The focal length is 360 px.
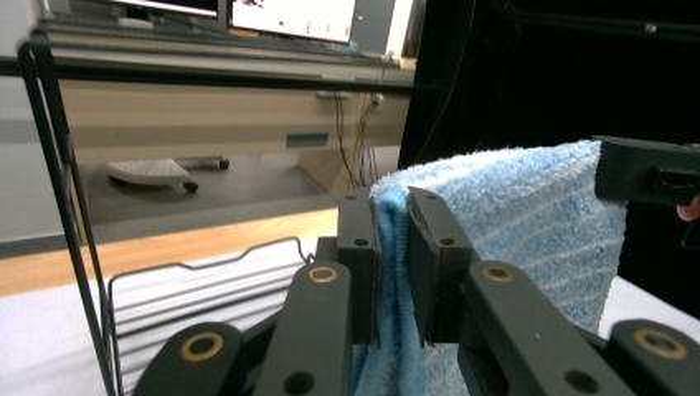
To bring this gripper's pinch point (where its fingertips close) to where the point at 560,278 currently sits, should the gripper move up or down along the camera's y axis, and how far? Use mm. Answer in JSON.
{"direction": "down", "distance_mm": 28}

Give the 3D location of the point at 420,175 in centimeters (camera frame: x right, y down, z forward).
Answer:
(2.3, -0.7, 11.8)

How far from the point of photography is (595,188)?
0.157 m

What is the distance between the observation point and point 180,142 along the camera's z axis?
1.391 m

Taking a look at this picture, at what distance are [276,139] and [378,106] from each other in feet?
1.824

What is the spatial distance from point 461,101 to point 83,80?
133.4 cm

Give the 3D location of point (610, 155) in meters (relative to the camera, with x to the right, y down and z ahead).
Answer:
(0.111, -0.018, 0.152)

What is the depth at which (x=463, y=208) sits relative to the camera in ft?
0.381

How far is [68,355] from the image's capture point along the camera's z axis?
303mm

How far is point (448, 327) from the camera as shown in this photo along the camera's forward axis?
8.0cm

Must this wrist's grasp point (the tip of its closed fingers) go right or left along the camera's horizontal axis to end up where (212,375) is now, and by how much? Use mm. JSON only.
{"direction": "left", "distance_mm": 30}

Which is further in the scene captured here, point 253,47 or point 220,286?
point 253,47

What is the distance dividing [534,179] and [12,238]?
1603 millimetres

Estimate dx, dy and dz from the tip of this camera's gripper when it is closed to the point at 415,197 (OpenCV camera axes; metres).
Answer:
(0.008, -0.008, -0.017)

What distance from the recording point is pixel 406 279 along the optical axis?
9.5 centimetres

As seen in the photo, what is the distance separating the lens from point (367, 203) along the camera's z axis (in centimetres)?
10.0

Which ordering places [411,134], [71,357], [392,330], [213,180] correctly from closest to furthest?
[392,330] → [71,357] → [411,134] → [213,180]

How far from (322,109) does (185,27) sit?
0.695 metres

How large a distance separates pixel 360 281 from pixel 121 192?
1.979 metres

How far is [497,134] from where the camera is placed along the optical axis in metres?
1.555

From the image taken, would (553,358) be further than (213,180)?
No

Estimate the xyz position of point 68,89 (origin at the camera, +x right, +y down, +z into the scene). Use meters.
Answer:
(-0.897, -0.345, 1.130)

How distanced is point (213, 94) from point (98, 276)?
1.224 meters

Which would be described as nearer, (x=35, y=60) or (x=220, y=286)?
(x=35, y=60)

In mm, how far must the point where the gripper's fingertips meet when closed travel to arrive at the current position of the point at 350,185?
1849

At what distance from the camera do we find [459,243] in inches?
2.99

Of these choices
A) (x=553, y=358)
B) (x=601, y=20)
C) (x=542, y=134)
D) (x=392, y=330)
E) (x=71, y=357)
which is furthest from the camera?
(x=542, y=134)
